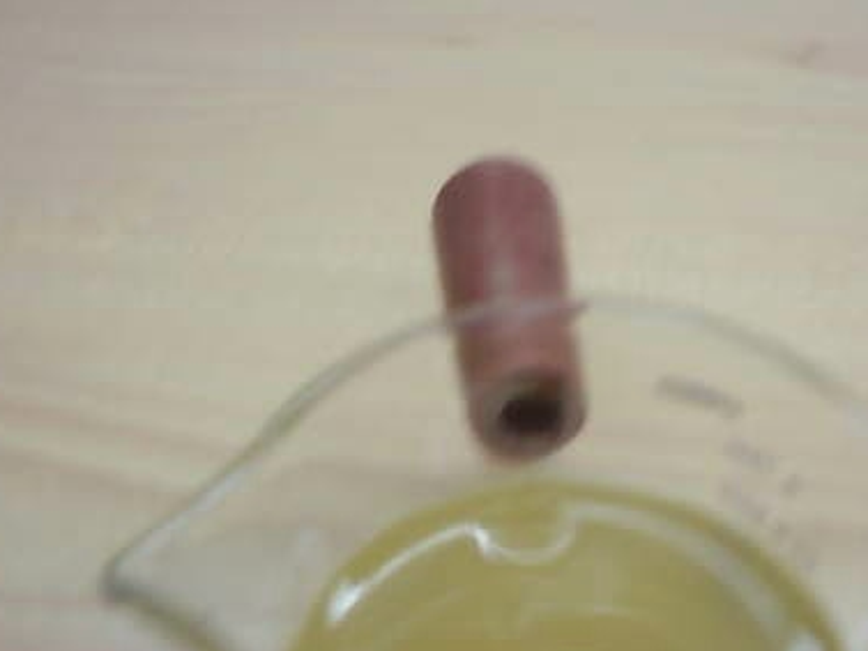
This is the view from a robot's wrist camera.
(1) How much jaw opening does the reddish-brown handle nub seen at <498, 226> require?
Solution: approximately 1.4 cm
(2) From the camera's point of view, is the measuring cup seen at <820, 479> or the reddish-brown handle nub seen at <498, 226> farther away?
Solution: the measuring cup
